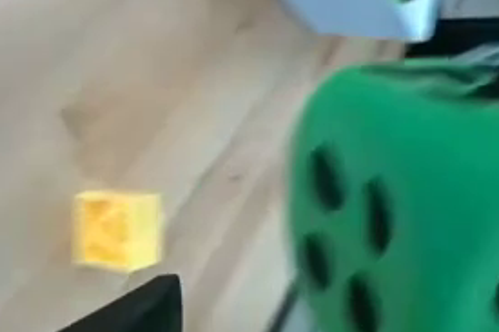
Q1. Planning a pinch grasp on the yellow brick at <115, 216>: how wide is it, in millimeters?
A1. Approx. 38 mm

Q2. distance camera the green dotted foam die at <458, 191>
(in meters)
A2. Approx. 0.118 m

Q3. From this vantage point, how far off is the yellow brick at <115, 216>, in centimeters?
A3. Approx. 25.4 cm

